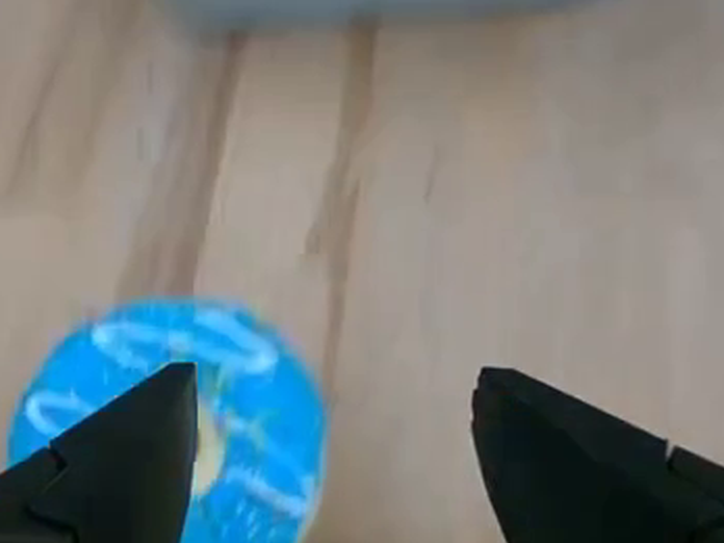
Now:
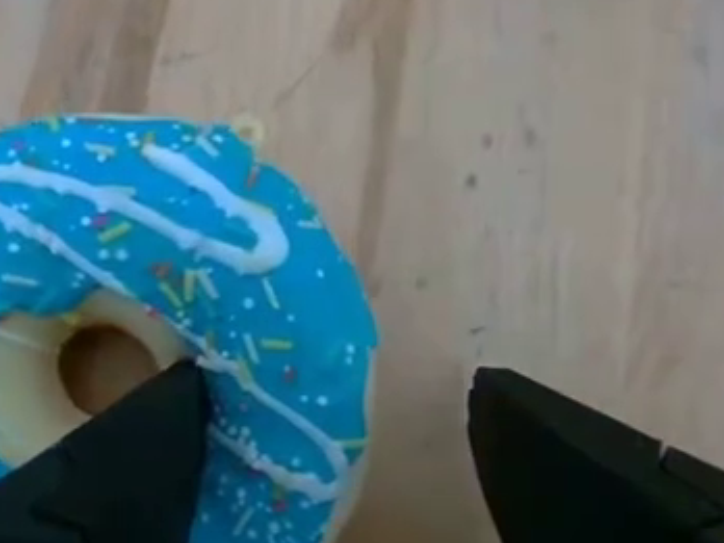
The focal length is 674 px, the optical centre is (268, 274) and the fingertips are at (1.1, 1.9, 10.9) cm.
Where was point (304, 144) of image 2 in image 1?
[290, 309]
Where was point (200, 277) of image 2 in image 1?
[223, 383]
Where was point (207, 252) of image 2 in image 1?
[228, 363]
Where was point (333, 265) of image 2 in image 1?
[297, 376]
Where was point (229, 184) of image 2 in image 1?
[239, 333]
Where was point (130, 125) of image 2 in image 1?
[186, 302]
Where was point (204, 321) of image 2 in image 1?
[228, 399]
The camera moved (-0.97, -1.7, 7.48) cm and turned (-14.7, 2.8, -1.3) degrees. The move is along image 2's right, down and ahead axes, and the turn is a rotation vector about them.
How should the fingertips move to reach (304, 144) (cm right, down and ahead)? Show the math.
Match in image 1: (290, 309)
Lens distortion: small
With the camera's turn undone = (290, 309) rotated by (14.7, -2.8, 1.3) degrees = (258, 134)
Disparity in x = 258 - 304 = -46 px
Pixels from centre = 258 - 268 = -10 px
Depth = (focal length * move right - pixels from centre * move ahead) / disparity = (674 * (-0.97) - (-10) * 7.48) / (-46) = (-653.78 - (-74.8)) / (-46) = -578.98 / (-46) = 12.6 cm
Right of the camera = (x - centre x) * depth / focal length = (304 - 268) * 12.6 / 674 = 0.7 cm
Down from the camera = (y - centre y) * depth / focal length = (144 - 274) * 12.6 / 674 = -2.4 cm
From the fingertips = (right, down, depth) - fingertips = (0.7, -2.4, 12.6) - (1.1, 1.9, 10.9) = (-0.4, -4.3, 1.7) cm
Between the fingers? no
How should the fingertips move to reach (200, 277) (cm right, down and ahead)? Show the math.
Match in image 1: (223, 383)
Lens distortion: small
With the camera's turn undone = (223, 383) rotated by (14.7, -2.8, 1.3) degrees = (190, 208)
Disparity in y = 208 - 277 = -69 px
Pixels from centre = 208 - 274 = -66 px
Depth = (focal length * move down - pixels from centre * move ahead) / disparity = (674 * (-1.7) - (-66) * 7.48) / (-69) = (-1145.8 - (-493.68)) / (-69) = -652.12 / (-69) = 9.5 cm
Right of the camera = (x - centre x) * depth / focal length = (200 - 268) * 9.5 / 674 = -1.0 cm
Down from the camera = (y - centre y) * depth / focal length = (277 - 274) * 9.5 / 674 = 0.0 cm
From the fingertips = (right, down, depth) - fingertips = (-1.0, 0.0, 9.5) - (1.1, 1.9, 10.9) = (-2.1, -1.9, -1.4) cm
Between the fingers? no
